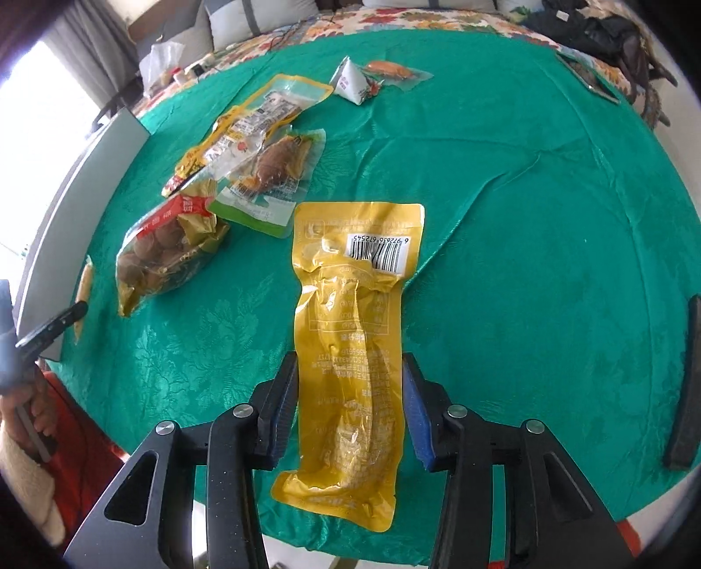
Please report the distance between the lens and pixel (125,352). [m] About 0.204 meters.
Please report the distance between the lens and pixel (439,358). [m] About 0.144 meters.
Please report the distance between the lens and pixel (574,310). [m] About 0.130 meters.
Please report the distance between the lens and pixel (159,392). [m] About 0.179 meters.
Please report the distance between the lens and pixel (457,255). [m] About 0.162 meters.
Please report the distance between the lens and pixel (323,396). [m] About 0.105 meters.
